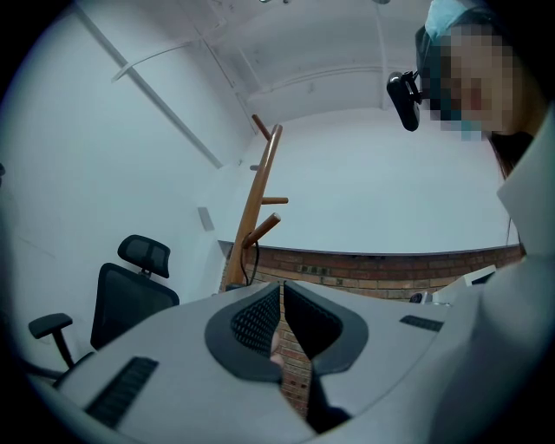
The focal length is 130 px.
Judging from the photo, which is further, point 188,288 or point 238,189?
point 238,189

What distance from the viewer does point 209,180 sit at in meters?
1.112

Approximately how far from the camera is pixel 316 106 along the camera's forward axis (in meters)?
1.265

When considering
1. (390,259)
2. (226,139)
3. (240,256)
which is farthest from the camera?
(226,139)

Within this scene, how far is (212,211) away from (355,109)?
1.948 metres

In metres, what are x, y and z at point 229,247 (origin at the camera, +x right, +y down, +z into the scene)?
(-0.435, 0.243, 1.123)

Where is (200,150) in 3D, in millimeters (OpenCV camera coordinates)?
(-694, -634, 999)

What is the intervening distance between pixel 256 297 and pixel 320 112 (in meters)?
1.960

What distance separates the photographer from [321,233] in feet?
2.521

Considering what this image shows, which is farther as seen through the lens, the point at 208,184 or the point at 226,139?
the point at 226,139

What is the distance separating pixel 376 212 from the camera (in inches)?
27.01

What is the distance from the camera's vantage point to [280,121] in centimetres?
154.9

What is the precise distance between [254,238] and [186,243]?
37.84 inches

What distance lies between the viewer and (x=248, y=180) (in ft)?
4.041

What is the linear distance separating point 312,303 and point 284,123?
6.471ft

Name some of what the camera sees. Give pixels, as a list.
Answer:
- thin cord [242,266]

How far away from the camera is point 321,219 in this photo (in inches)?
31.62

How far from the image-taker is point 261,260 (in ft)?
3.121
